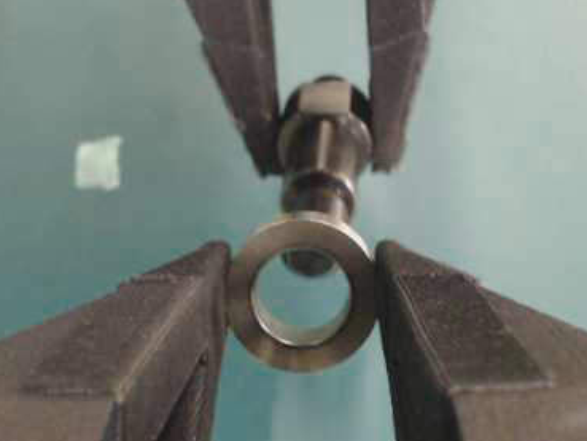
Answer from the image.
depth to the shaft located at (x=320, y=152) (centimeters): 18.1
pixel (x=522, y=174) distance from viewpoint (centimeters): 28.4
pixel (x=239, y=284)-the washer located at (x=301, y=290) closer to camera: pixel (x=239, y=284)
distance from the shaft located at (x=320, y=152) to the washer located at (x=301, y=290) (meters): 0.084
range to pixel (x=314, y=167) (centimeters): 17.5
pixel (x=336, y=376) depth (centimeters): 24.7
